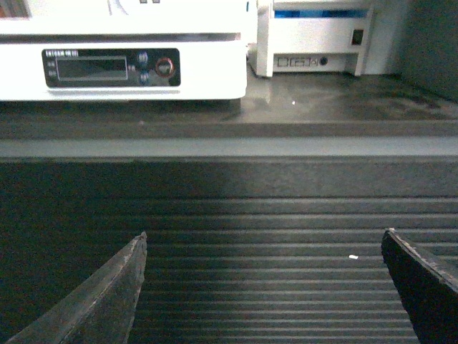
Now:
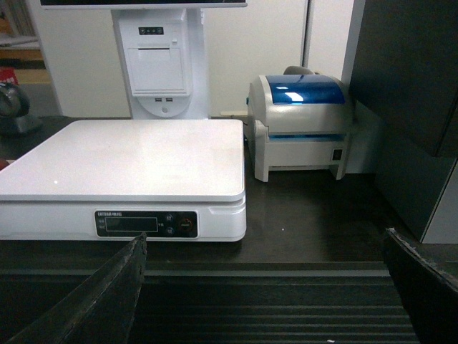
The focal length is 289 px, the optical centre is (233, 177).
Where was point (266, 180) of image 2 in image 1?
[270, 74]
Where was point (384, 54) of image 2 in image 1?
out of view
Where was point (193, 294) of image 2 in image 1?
[176, 175]
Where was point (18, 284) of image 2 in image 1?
out of view
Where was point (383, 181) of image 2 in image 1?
[415, 68]
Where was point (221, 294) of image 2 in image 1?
[213, 178]
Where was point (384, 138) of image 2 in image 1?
[417, 12]
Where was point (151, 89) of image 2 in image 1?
out of view
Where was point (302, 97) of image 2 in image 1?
out of view
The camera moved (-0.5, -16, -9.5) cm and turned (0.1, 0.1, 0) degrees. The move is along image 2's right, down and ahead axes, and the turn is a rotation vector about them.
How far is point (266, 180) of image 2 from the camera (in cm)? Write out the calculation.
In image 1: (270, 74)
Lens distortion: small
Without the rotation = (270, 74) rotated by (-0.1, -0.1, 0) degrees = (269, 75)
Disparity in y = 75 - 180 = -105 px
Pixels from centre = 75 - 177 = -102 px
Depth = (focal length · move down - pixels from centre · move ahead) / disparity = (289 · (-16) - (-102) · (-9.5)) / (-105) = (-4624 - 969) / (-105) = -5593 / (-105) = 53.3 cm
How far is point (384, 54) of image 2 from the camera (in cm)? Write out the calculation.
In image 1: out of view, so can't triangulate
Estimated depth ≈ 37.7 cm
